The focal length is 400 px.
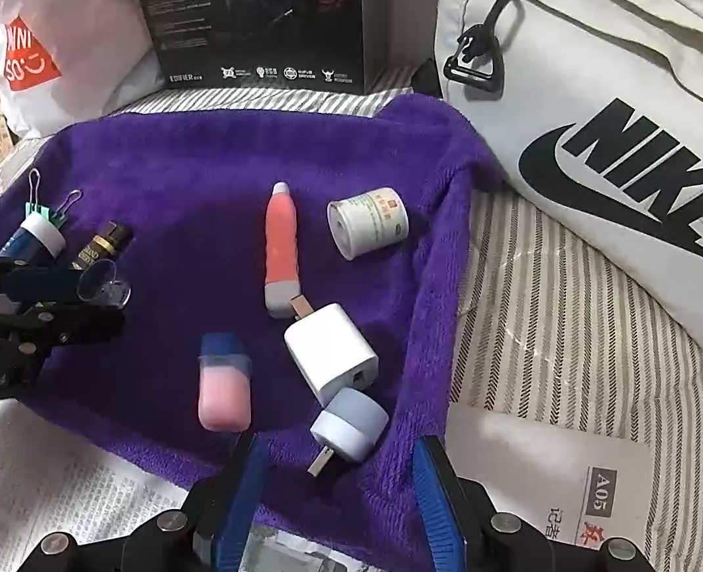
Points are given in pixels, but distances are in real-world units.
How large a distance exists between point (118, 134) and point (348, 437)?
285mm

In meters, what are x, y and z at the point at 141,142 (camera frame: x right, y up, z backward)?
(-0.156, 0.114, -0.264)

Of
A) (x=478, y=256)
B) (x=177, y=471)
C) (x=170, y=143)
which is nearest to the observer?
(x=177, y=471)

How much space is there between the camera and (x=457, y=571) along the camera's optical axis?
0.062 meters

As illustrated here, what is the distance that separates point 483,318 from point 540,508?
3.64 inches

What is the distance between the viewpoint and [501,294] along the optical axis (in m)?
0.197

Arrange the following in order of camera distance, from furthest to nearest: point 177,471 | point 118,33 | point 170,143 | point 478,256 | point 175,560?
point 118,33, point 170,143, point 478,256, point 177,471, point 175,560

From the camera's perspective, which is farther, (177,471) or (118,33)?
(118,33)

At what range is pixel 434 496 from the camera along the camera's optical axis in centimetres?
8.7

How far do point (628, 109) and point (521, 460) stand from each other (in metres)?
0.168

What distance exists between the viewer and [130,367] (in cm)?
17.3

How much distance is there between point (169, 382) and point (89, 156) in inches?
9.06

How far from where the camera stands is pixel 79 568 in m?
0.052

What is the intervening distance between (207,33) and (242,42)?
0.120ft

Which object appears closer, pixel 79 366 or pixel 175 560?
pixel 175 560

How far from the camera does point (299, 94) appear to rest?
0.325 meters

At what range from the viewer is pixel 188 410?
0.160 meters

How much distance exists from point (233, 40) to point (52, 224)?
8.50 inches

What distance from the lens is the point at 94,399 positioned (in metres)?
0.163

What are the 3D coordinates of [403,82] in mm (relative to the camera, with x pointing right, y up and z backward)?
(48, 187, -336)

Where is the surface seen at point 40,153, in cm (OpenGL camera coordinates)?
(-26.1, 12.5, -25.6)

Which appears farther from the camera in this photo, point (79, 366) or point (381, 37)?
point (381, 37)

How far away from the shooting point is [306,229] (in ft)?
0.712
